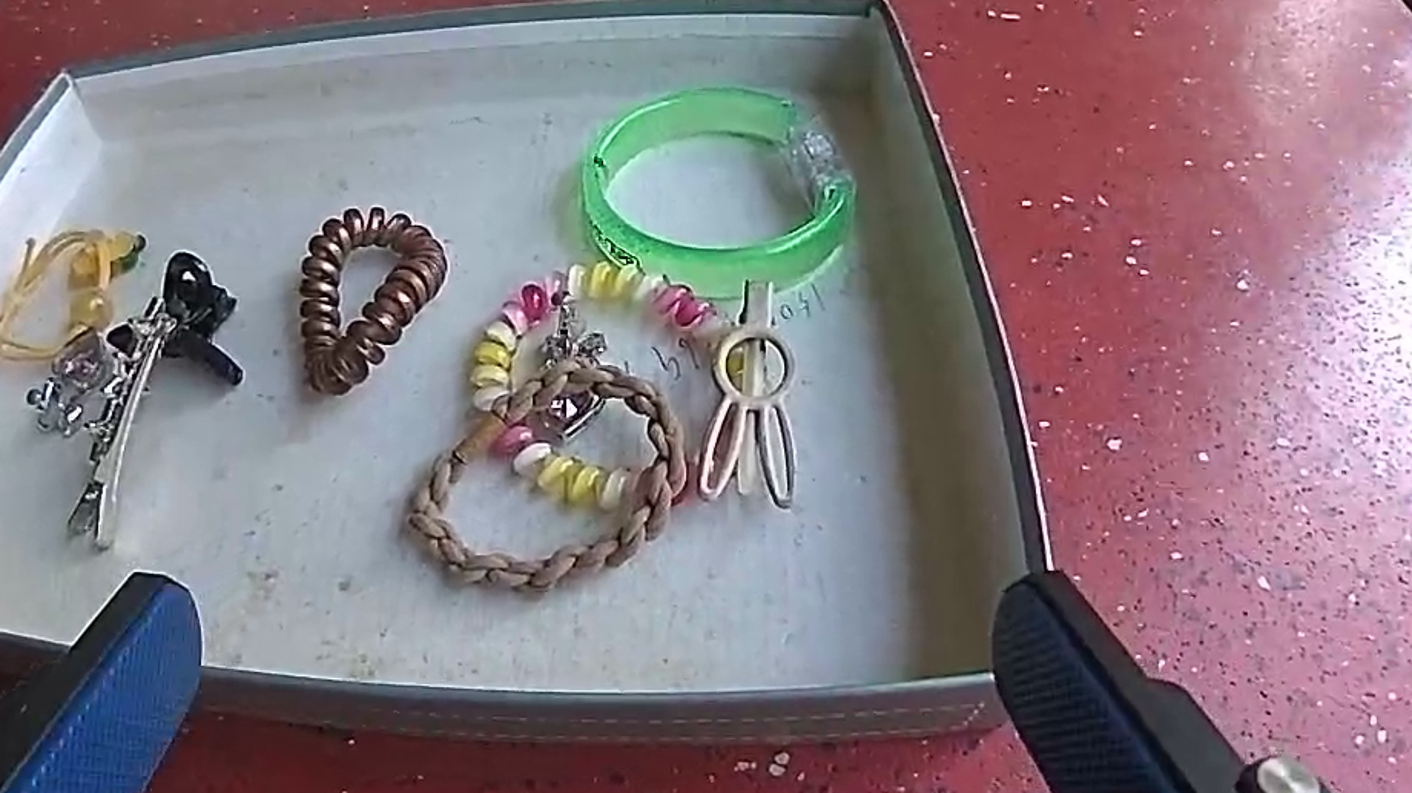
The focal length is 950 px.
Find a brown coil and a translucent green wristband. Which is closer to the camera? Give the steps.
Brown coil: pixel (341, 350), depth ≈ 21.7 cm
Translucent green wristband: pixel (691, 114), depth ≈ 27.9 cm
Depths: 21.7 < 27.9
Answer: brown coil
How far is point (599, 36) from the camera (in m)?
0.291
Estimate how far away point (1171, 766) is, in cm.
6.6
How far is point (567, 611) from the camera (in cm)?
19.1
